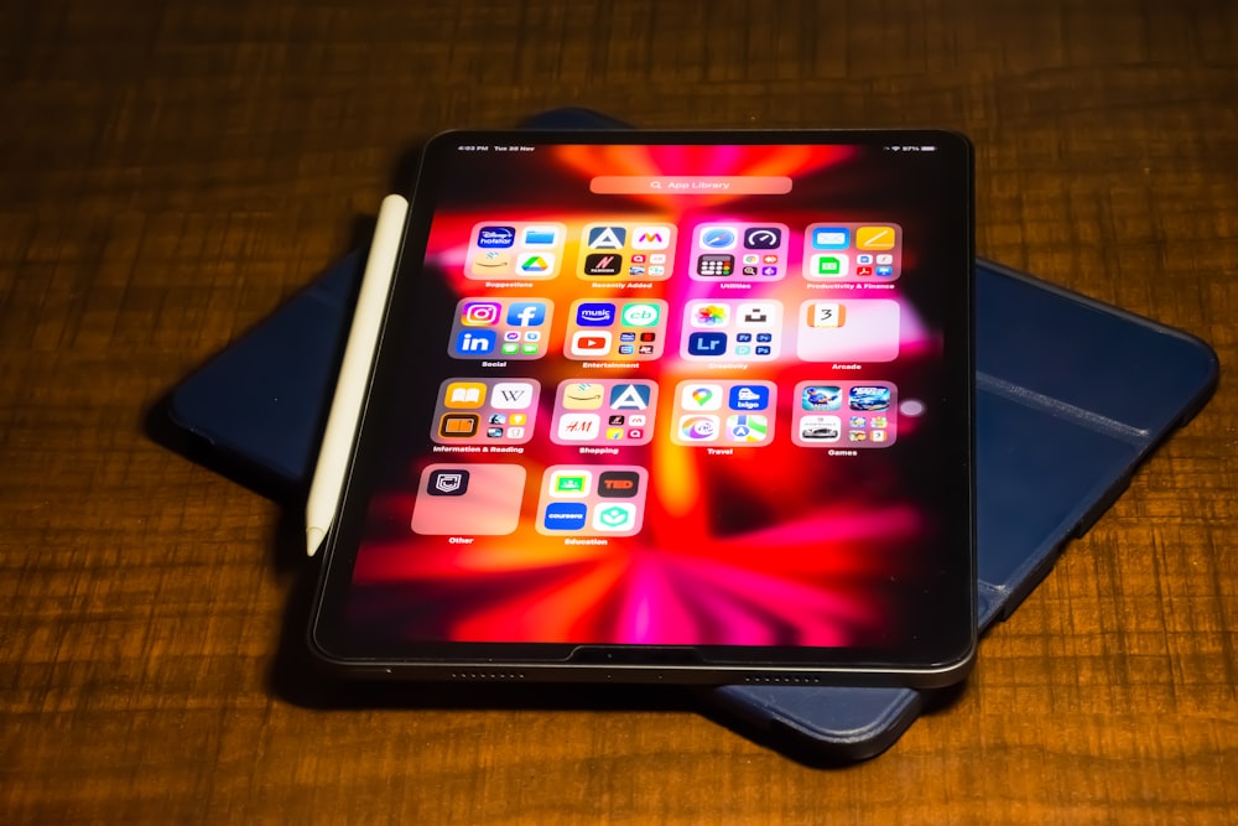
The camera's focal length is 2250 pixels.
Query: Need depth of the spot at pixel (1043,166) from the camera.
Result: Around 75.1 centimeters
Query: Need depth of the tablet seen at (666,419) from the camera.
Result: Around 64.8 centimeters
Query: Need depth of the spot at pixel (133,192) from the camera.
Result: Around 79.2 centimeters
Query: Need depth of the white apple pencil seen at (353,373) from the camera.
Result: Around 66.9 centimeters
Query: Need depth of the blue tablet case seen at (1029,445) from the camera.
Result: Around 64.6 centimeters
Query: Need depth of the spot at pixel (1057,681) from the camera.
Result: Around 62.4 centimeters
